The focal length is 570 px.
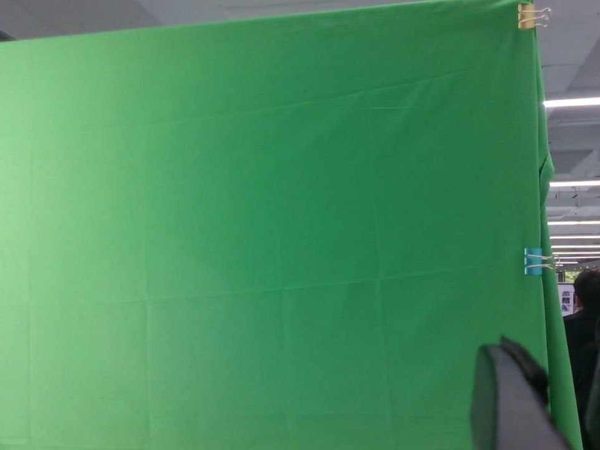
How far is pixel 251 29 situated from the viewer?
2.615 feet

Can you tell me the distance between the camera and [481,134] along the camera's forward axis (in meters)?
0.708

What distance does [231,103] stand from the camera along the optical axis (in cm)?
79.1

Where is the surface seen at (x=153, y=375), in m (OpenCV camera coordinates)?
(-0.191, 0.197, 0.759)

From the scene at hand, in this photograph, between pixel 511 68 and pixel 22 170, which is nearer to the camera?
pixel 511 68

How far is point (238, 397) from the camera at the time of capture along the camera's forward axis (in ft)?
2.400

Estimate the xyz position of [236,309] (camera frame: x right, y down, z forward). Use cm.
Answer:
(-8.2, 11.0, 74.7)

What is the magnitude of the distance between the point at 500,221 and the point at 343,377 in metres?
0.277

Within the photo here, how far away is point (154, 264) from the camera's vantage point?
780 millimetres

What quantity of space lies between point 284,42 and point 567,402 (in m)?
0.585

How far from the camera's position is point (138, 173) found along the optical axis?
805 mm

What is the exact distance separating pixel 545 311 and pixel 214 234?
17.09 inches

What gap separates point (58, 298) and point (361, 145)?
460 millimetres

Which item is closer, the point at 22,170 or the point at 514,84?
the point at 514,84

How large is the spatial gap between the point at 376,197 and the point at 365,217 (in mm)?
30

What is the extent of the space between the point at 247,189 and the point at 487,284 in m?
0.335

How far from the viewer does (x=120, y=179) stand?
0.808 meters

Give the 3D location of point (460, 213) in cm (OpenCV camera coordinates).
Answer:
(20.3, -1.5, 70.2)

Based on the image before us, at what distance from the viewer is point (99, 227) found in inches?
31.66

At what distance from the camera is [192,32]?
81.5 centimetres
